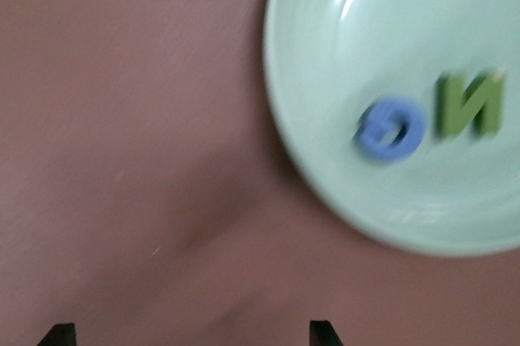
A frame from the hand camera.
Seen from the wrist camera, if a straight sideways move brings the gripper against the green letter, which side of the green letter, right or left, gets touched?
Left.
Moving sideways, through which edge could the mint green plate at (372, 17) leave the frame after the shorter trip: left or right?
Right.
